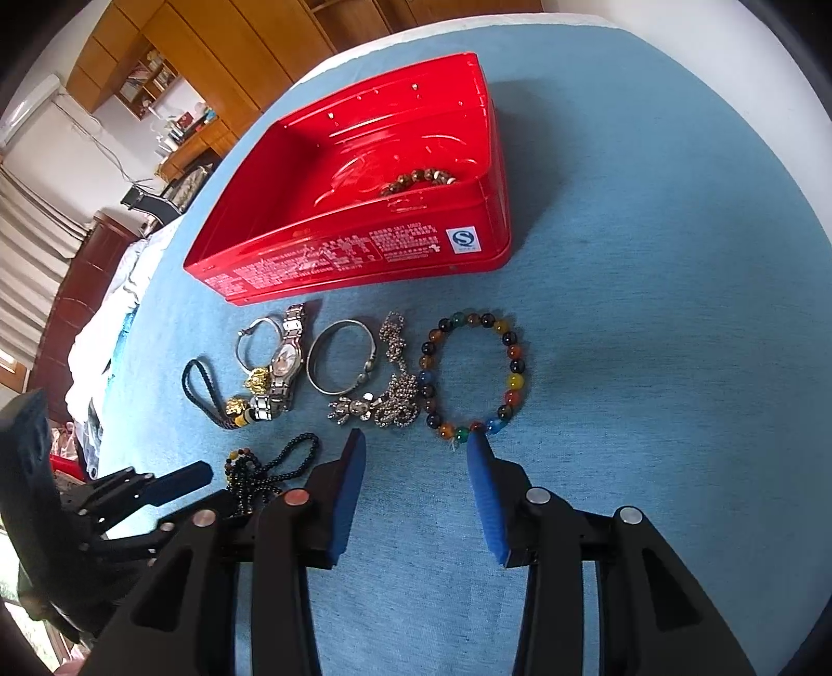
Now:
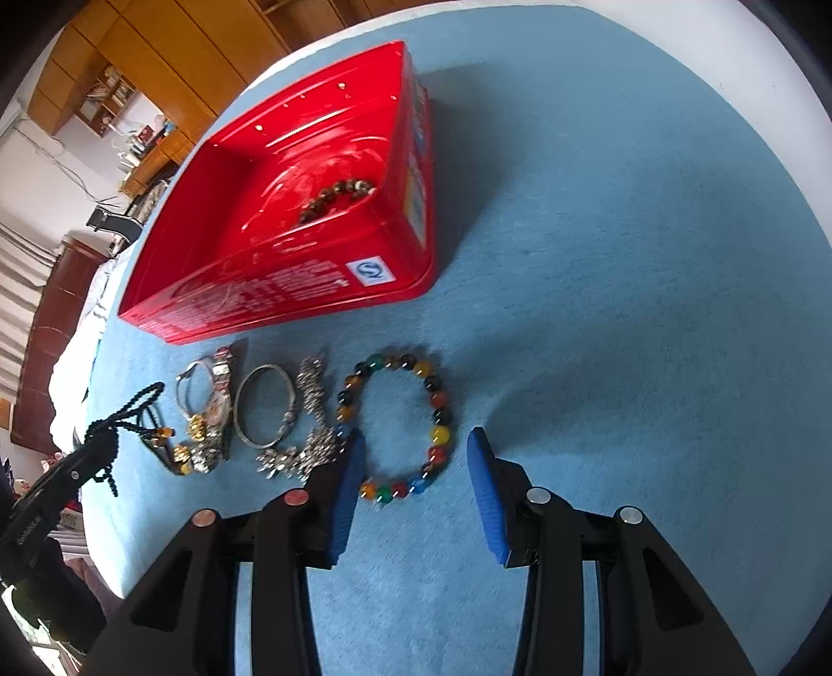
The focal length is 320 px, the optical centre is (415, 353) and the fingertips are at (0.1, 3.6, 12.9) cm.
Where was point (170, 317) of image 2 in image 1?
[245, 271]
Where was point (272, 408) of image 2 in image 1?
[348, 360]
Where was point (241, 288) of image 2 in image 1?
[335, 244]
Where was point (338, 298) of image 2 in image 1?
[426, 263]
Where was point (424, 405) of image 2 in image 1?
[501, 357]
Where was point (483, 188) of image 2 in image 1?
[546, 189]
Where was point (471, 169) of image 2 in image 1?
[534, 172]
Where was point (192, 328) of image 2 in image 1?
[264, 285]
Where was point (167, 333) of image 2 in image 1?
[233, 290]
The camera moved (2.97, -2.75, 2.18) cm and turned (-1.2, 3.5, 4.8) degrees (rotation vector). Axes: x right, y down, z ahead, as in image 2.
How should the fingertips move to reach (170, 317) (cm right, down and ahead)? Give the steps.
In image 1: (245, 271)
Lens distortion: too large to triangulate
Depth ≈ 17.1 cm
Right of the camera ≈ -16.9 cm
Down from the camera ≈ -2.4 cm
Offset = (right, down, depth) - fingertips = (-16.9, -2.4, 17.1) - (0.1, 3.6, 12.9) = (-17.0, -6.0, 4.2) cm
If I closed now, would that point be between the fingertips? no
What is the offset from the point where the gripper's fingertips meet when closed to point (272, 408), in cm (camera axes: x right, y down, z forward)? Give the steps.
In image 1: (348, 360)
Lens distortion: too large to triangulate
Depth ≈ 16.8 cm
Right of the camera ≈ -8.2 cm
Down from the camera ≈ 3.2 cm
Offset = (right, down, depth) - fingertips = (-8.2, 3.2, 16.8) - (0.1, 3.6, 12.9) = (-8.3, -0.4, 3.9) cm
If I closed now, would that point be between the fingertips? no
